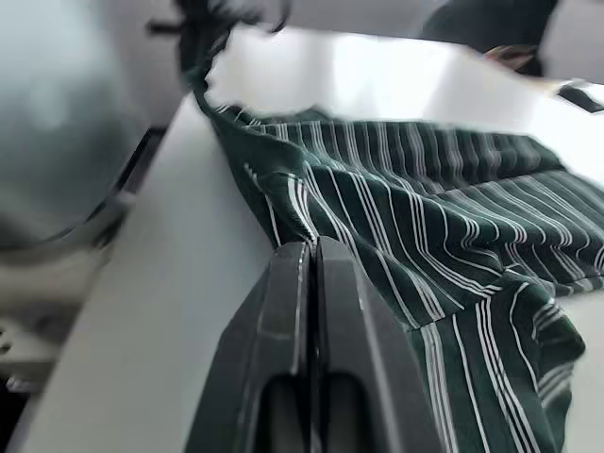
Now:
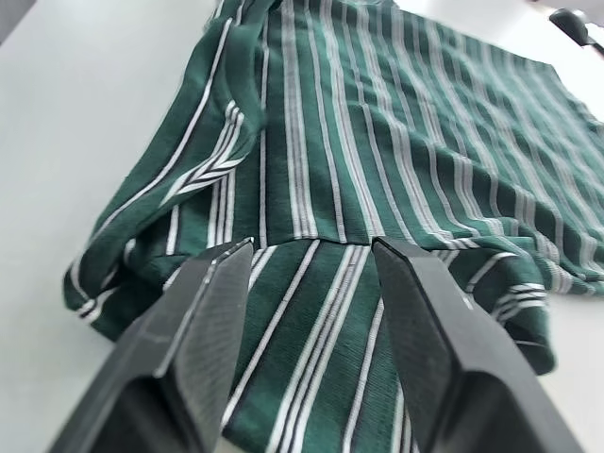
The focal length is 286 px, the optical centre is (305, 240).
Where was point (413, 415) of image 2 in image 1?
on the gripper
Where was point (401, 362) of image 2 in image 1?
on the gripper
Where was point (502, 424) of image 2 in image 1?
on the gripper
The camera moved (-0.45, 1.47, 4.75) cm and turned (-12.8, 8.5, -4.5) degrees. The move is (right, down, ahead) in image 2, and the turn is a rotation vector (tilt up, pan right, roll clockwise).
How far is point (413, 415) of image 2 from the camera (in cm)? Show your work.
In image 1: it moves with the camera, so can't triangulate
Estimated depth ≈ 6.7 cm
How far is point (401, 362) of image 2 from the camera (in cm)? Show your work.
In image 1: it moves with the camera, so can't triangulate
Estimated depth ≈ 7.3 cm
